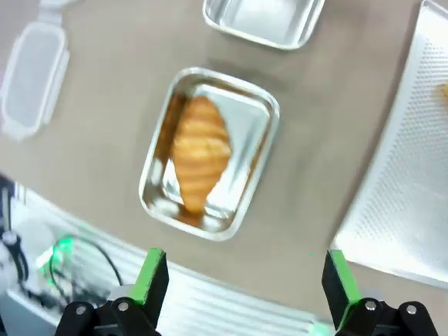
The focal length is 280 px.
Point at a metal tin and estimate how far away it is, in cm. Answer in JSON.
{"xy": [249, 109], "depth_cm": 34.5}
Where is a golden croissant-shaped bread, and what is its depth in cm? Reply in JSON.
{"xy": [201, 153], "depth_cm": 32.2}
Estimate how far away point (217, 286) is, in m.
0.560
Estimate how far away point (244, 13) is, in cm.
32.2
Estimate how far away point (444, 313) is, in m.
0.397
